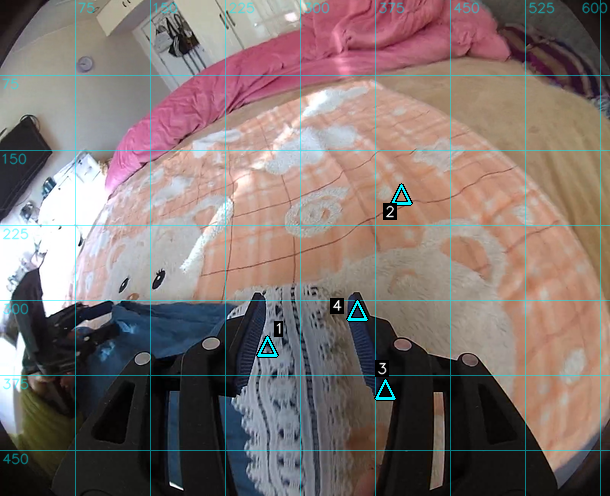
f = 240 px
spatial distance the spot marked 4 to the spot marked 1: 0.06m
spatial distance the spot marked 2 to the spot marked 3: 0.18m
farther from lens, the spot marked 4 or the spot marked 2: the spot marked 2
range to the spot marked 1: 0.13m
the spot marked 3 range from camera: 0.06m
